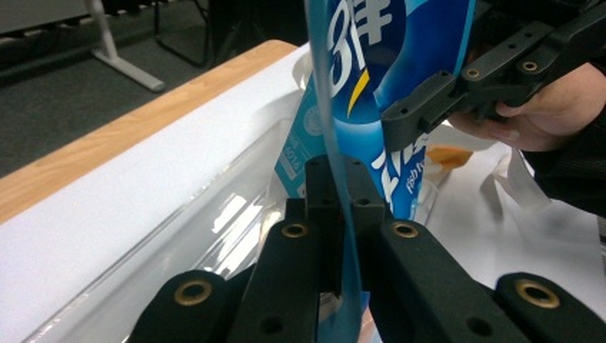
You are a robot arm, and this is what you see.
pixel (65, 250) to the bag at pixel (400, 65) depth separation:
0.12 m
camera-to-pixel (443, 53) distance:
0.14 m
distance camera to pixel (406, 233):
0.07 m
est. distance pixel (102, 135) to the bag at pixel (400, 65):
0.39 m
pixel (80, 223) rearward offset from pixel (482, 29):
0.11 m
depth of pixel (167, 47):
1.76 m
